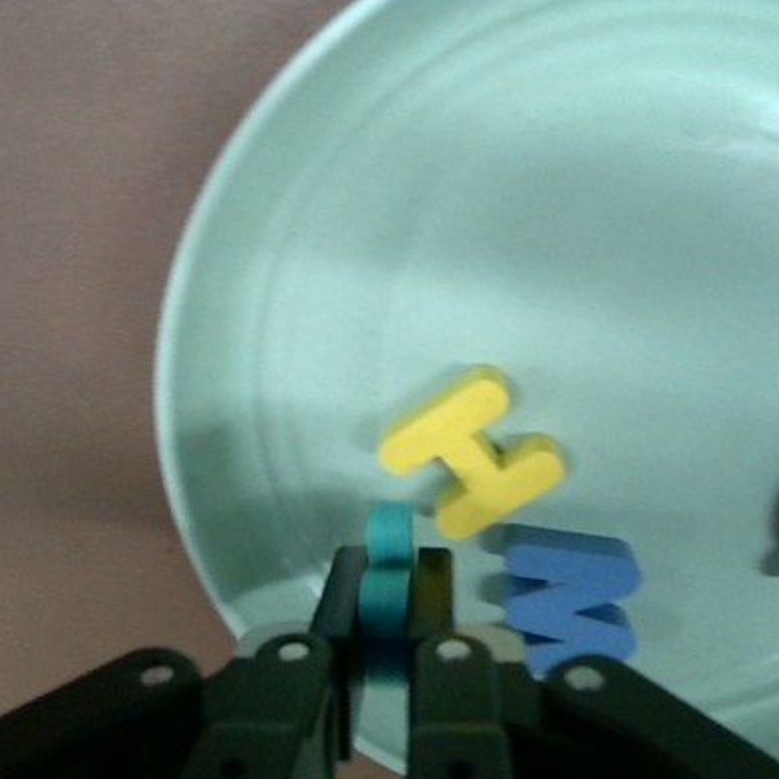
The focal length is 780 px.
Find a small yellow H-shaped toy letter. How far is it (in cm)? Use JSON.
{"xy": [445, 429], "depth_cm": 16.6}
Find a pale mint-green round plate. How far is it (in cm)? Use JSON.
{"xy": [705, 151], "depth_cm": 15.4}
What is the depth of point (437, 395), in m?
0.17
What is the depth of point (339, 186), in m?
0.15
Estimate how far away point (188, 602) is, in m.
0.20
